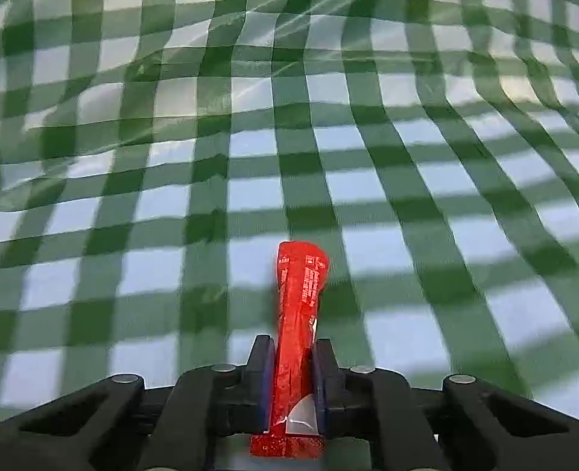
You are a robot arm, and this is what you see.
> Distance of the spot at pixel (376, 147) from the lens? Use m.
0.296 m
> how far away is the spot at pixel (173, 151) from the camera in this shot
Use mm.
301 mm
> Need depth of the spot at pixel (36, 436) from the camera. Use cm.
6.2 cm
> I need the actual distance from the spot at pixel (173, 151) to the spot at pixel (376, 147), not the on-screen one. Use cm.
13.8 cm
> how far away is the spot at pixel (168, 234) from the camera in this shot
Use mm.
238 mm
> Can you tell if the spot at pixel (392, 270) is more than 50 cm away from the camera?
no
